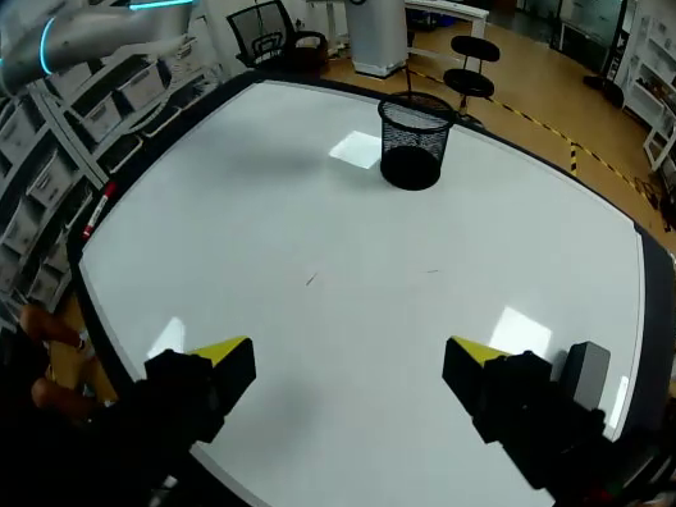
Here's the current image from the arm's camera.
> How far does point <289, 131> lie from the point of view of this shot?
Somewhere near 16.3 in.
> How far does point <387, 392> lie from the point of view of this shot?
Somewhere near 8.6 in.
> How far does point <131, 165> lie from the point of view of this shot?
Somewhere near 17.8 in.
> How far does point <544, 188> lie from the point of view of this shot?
Somewhere near 12.0 in.
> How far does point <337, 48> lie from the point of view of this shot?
Somewhere near 96.4 in.
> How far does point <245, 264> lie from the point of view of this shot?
Somewhere near 11.8 in.
